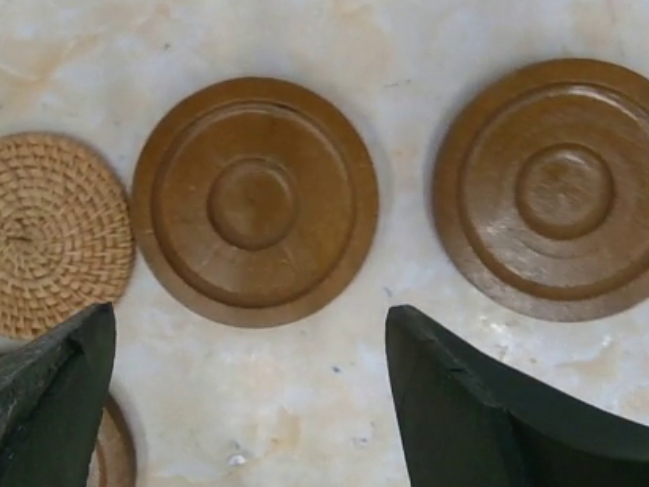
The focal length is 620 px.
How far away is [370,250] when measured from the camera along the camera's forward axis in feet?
0.92

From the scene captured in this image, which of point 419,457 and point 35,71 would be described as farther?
point 35,71

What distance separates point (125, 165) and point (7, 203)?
5.9cm

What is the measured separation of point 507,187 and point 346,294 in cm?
8.3

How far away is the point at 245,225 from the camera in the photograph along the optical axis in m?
0.27

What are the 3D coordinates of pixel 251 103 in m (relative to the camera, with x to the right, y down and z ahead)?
(-0.032, -0.061, 0.267)

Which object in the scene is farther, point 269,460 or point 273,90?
point 269,460

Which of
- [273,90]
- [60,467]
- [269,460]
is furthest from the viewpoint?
[269,460]

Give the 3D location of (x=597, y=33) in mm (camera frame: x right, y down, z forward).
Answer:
(116, -89, 271)

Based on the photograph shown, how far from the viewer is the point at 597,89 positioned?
26.6cm

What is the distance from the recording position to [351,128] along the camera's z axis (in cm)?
26.7

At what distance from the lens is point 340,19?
271 mm

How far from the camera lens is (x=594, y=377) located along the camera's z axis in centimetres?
28.4

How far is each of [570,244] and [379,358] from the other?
0.10 meters

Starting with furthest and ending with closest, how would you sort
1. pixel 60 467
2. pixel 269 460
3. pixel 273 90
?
1. pixel 269 460
2. pixel 273 90
3. pixel 60 467

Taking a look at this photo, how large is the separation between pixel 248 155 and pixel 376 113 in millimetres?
59

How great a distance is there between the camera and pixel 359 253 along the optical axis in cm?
26.9

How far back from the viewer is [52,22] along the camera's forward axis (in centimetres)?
27.2

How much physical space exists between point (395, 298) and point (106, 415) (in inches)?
5.57

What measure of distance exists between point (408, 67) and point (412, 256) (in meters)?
0.08

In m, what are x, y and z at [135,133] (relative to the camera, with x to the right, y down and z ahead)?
(-0.087, -0.050, 0.276)

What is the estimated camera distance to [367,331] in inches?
11.13

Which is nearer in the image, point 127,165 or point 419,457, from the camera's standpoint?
point 419,457
